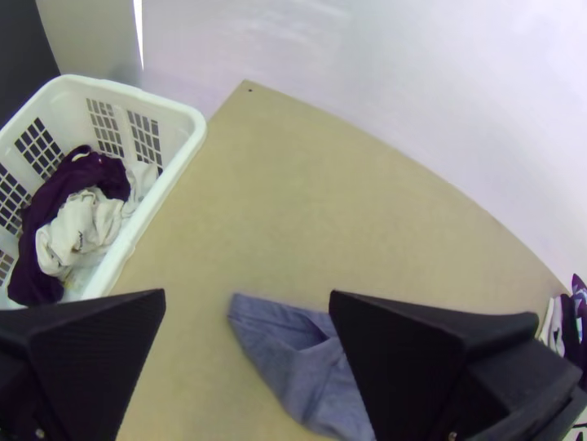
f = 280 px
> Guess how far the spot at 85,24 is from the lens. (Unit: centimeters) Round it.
In this image, the depth of the spot at 85,24 is roughly 54 cm.
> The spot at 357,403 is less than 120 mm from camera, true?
No
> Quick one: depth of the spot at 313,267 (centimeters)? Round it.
Relative to the camera, the spot at 313,267 sits at a depth of 35 cm.
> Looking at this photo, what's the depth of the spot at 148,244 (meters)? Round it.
From the viewpoint of this photo, the spot at 148,244 is 0.30 m away.
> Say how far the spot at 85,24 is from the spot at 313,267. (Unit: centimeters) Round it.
A straight line from the spot at 85,24 to the spot at 313,267 would be 98 cm long.
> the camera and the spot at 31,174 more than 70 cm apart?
No
